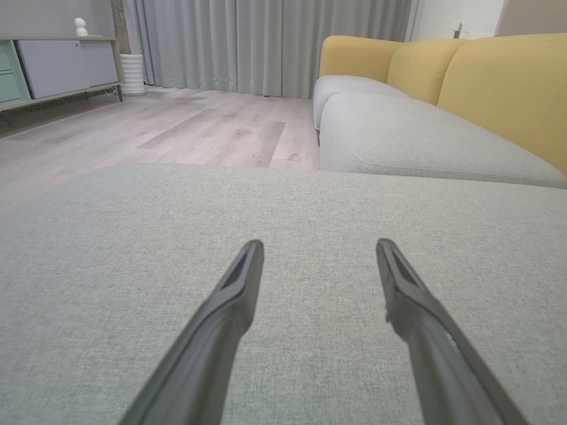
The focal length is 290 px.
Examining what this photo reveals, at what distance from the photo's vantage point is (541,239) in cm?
26.2

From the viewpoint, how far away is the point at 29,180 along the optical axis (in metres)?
1.278

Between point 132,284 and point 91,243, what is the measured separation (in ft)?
0.252

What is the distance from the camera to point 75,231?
284mm

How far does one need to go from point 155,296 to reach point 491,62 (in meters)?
1.388

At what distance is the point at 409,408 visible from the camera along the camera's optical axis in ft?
0.465

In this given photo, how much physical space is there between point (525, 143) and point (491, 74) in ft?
1.316

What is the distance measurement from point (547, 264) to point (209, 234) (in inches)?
12.21

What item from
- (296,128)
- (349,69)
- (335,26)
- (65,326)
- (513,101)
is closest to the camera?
(65,326)

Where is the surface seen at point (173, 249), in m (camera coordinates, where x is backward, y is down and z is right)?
(-0.254, 0.032, -0.092)

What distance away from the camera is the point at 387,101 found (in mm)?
1180

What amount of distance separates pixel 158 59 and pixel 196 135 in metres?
2.292

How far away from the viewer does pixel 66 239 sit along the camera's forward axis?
0.274 m

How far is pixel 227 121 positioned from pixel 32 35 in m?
1.206

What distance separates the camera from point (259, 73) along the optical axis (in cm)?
355.5

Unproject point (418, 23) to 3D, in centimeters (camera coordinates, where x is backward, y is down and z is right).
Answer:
(-278.3, -190.5, 134.9)

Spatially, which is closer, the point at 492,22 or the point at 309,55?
the point at 492,22

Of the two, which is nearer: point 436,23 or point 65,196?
point 65,196

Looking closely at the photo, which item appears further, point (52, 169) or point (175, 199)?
point (52, 169)

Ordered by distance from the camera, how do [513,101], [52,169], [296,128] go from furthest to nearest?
[296,128] → [52,169] → [513,101]

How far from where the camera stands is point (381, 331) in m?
0.180

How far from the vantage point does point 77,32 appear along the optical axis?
248.1 centimetres

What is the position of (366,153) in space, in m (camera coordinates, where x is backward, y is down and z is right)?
(-0.653, -0.137, 0.191)
